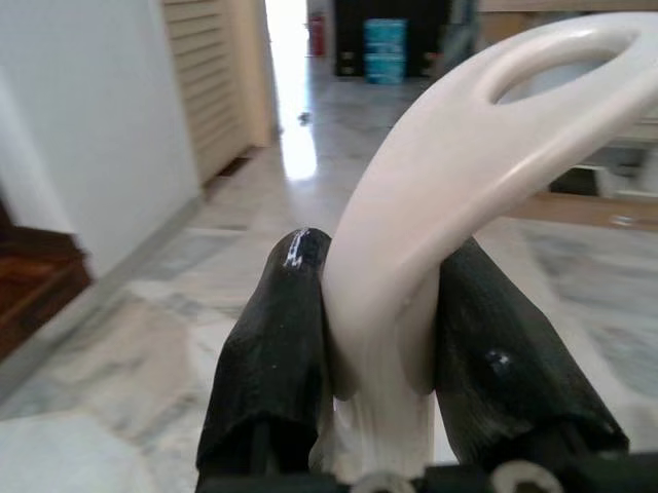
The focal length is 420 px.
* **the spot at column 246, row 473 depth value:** 59 mm
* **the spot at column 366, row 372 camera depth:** 67 mm
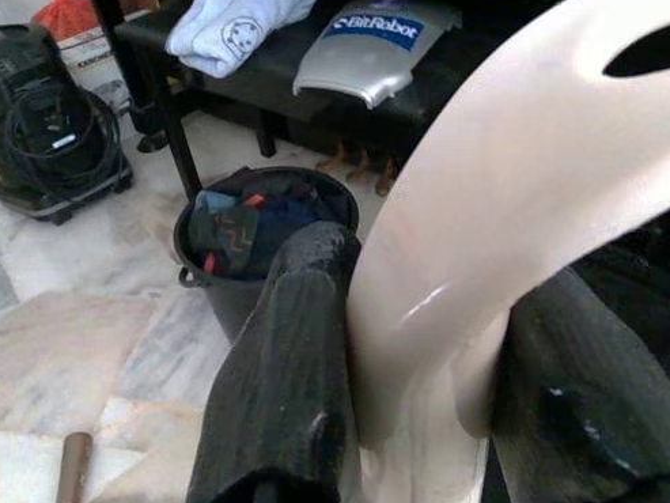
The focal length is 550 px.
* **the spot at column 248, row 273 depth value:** 785 mm
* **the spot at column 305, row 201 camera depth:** 861 mm
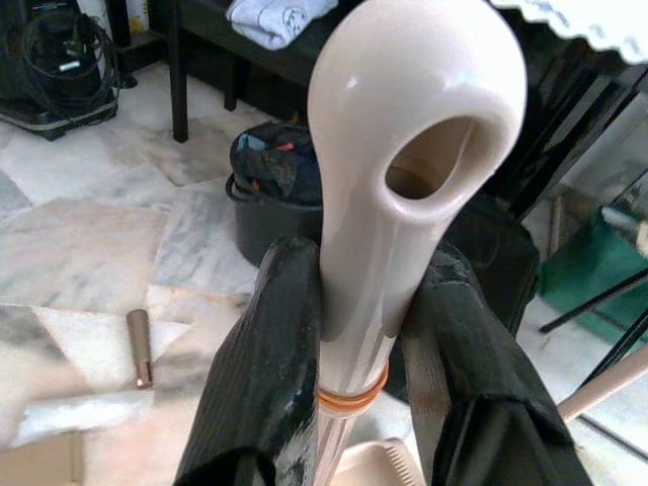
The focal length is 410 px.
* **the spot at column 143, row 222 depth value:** 1011 mm
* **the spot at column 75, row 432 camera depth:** 708 mm
